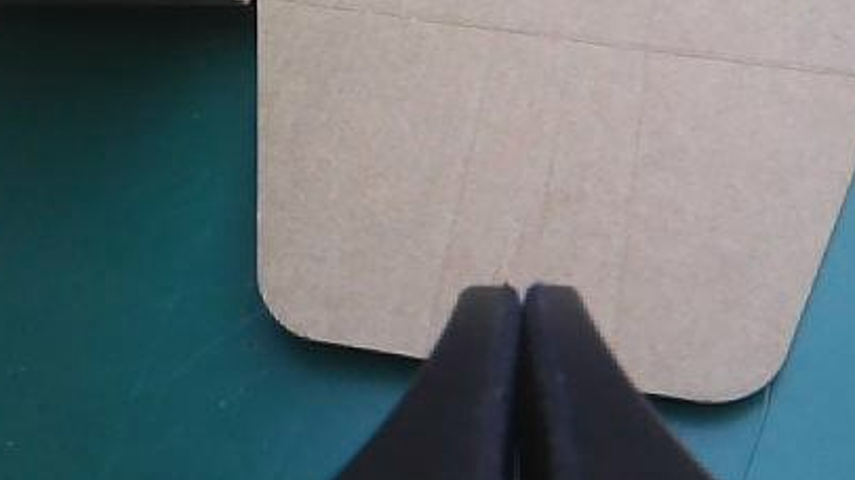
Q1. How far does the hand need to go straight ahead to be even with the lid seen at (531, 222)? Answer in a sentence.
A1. Depth-wise, along the approach, the lid seen at (531, 222) lies in front of the fingers by 13.6 centimeters.

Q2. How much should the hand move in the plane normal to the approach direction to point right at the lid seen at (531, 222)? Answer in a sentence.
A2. In the gripper's frame, pointing the fingers straight at the lid seen at (531, 222) calls for a shift of 0.5 centimeters to the right and 5.5 centimeters down.

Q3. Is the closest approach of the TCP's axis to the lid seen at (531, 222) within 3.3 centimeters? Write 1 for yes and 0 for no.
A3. 0

